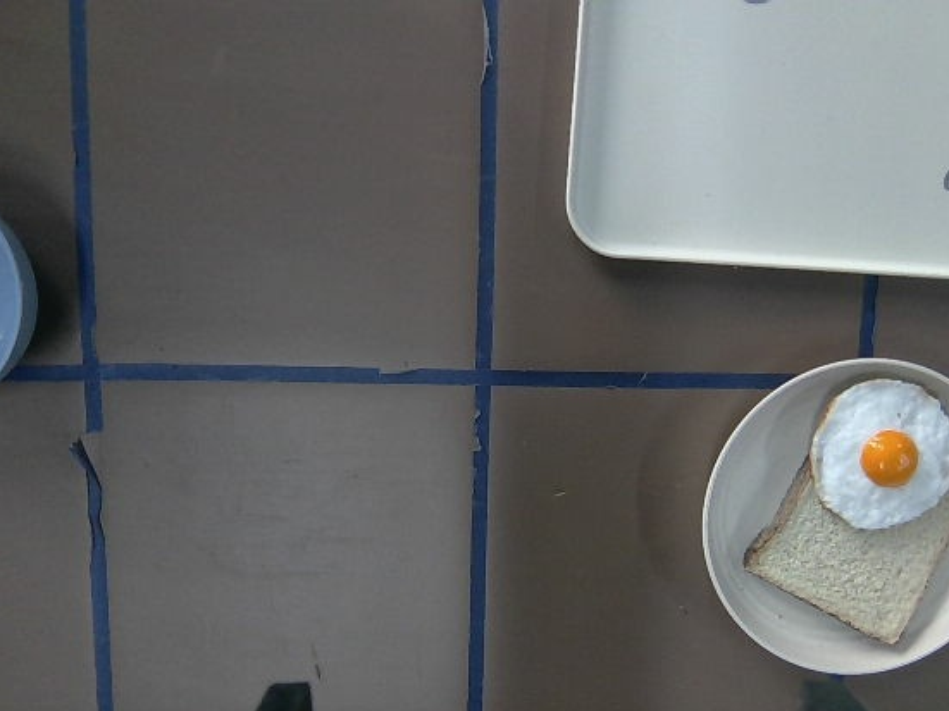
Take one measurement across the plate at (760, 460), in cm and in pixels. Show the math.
Real size ~ 19.7 cm
Opposite edges: (861, 360), (861, 672)
Size in pixels = 672 - 360 = 312 px
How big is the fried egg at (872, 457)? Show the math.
Real size ~ 8.9 cm
Opposite edges: (817, 485), (948, 419)
Size in pixels = sqrt((948 - 817)**2 + (485 - 419)**2) = 147 px
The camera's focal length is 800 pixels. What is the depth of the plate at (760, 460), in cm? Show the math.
Depth = focal length * real size / size in pixels = 800 * 19.7 / 312 = 50.5 cm
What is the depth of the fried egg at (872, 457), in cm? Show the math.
Depth = focal length * real size / size in pixels = 800 * 8.9 / 147 = 48.4 cm
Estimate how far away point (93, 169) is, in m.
0.472
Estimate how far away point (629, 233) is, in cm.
48.5
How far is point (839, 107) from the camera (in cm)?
48.0
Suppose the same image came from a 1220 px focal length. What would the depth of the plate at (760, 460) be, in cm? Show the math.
Depth = focal length * real size / size in pixels = 1220 * 19.7 / 312 = 77.0 cm
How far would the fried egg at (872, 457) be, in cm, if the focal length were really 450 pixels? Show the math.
Depth = focal length * real size / size in pixels = 450 * 8.9 / 147 = 27.2 cm
